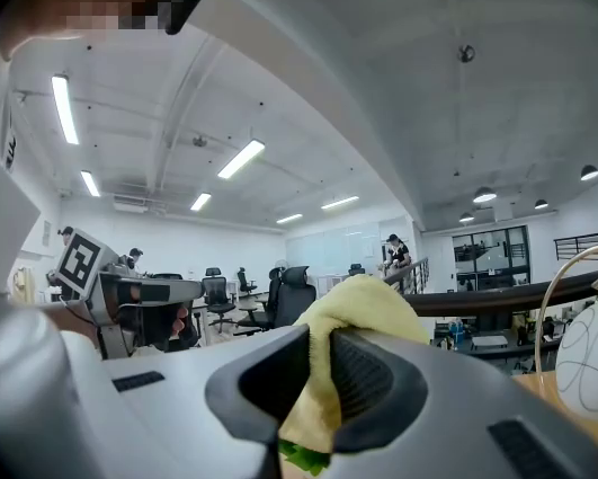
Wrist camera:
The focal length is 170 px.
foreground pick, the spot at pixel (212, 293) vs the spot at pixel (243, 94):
the spot at pixel (243, 94)
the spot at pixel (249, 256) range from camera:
6.09 metres
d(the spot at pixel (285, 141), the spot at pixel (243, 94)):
1.31 metres
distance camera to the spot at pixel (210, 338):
1.87 metres
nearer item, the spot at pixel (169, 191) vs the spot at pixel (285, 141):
the spot at pixel (285, 141)
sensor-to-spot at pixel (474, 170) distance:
3.04 metres
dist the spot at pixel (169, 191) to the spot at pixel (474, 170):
8.87 metres
